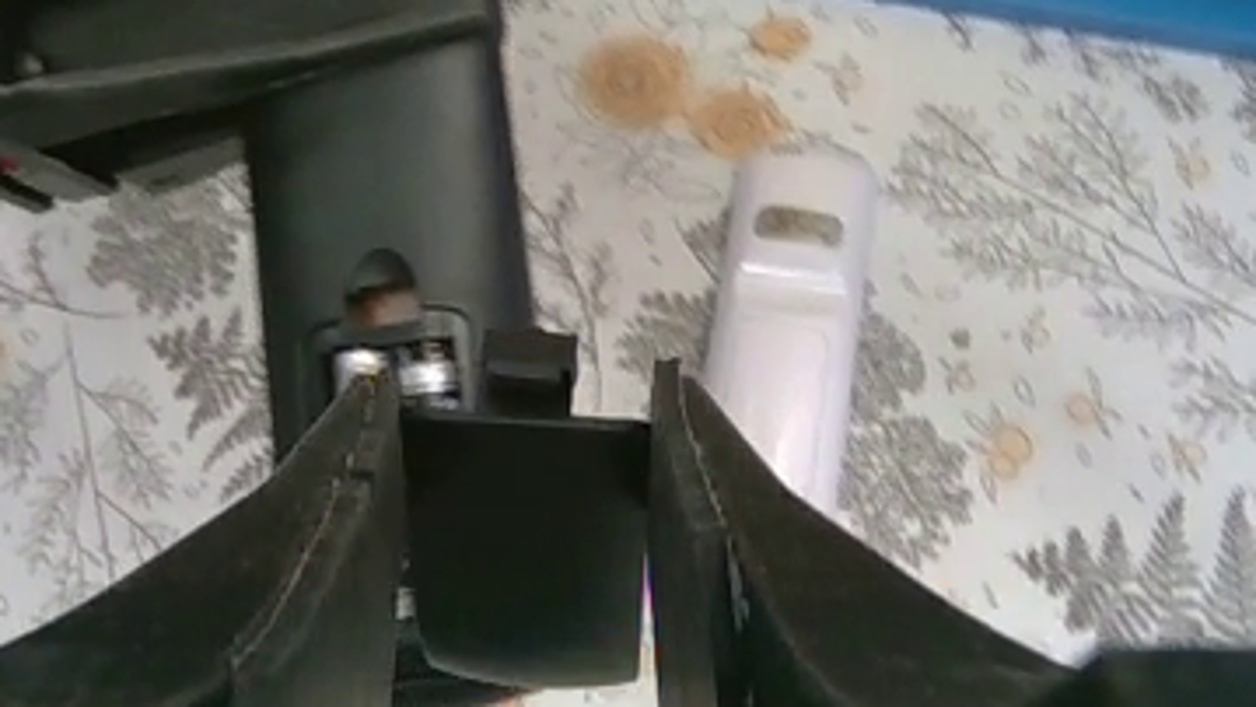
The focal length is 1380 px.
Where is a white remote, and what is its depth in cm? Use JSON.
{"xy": [802, 208], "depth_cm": 43.7}
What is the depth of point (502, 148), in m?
0.228
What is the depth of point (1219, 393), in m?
0.417
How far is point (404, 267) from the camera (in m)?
0.219
